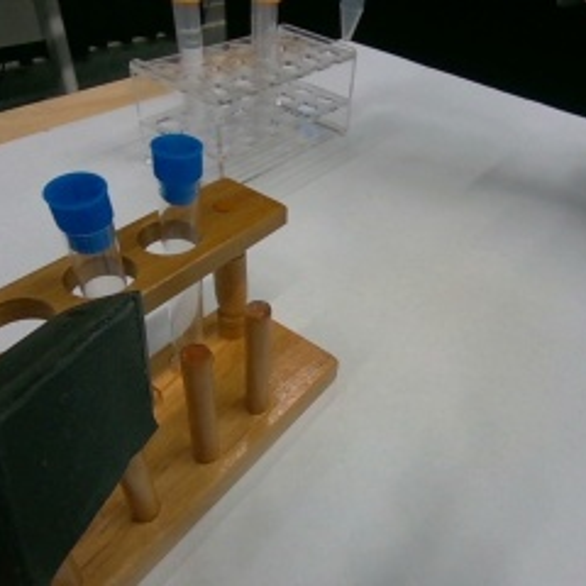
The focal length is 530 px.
Q1. Which way would a fan aimed from the blue-capped test tube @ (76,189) at the blue cap @ (174,147) push the air, right or left as seen by the camera?
A1. right

Q2. Viewed in portrait after a clockwise quarter-turn, does the blue-capped test tube lie toward the bottom or top?
A2. top

